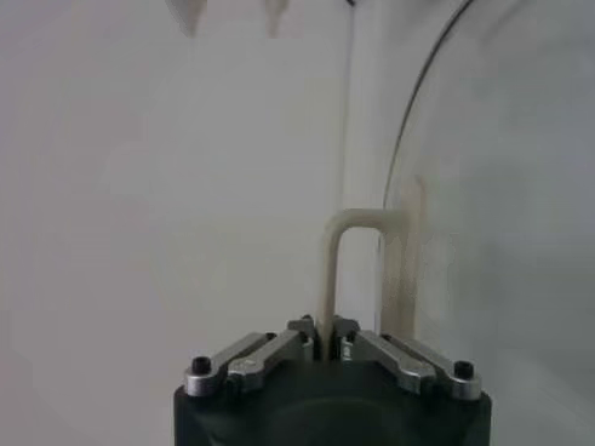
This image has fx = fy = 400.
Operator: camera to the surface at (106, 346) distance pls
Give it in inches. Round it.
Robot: About 24 in
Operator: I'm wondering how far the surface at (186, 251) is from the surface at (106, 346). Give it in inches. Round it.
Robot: About 7 in
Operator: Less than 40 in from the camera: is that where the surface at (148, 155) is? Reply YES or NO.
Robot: YES
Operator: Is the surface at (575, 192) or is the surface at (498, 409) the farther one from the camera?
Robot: The surface at (498, 409)
